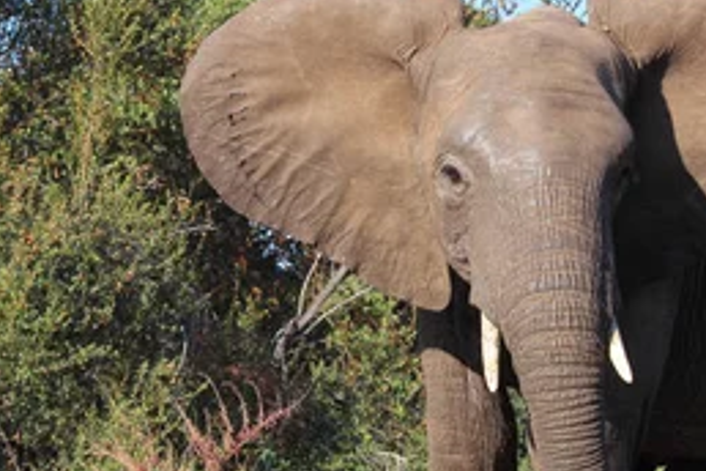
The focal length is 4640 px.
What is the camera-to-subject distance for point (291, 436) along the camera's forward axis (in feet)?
86.4

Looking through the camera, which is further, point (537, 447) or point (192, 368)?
point (192, 368)

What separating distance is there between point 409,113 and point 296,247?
475 inches

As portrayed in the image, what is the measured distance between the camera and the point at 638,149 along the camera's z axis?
56.6ft

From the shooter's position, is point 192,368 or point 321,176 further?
point 192,368

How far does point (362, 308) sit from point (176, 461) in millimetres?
3961

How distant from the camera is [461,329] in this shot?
17.0 meters

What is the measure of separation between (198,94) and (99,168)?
8.14 metres

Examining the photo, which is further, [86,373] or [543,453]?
[86,373]

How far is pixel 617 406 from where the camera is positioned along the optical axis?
16.0 metres

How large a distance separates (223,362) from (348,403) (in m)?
0.76

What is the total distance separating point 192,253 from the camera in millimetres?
28068

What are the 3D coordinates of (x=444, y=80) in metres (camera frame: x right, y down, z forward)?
(0.33, -0.55, 16.57)

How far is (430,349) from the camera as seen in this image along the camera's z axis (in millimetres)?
17205

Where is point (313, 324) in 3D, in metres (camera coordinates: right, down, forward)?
(-0.24, 0.53, 27.68)

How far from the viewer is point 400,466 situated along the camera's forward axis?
2591cm

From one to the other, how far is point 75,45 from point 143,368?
3.76 m

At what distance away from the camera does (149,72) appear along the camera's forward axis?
90.8ft

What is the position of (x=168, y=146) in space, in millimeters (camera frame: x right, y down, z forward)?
(-1117, -538, 28045)

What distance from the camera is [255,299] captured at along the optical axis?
28.6 m

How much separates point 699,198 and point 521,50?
1.57m
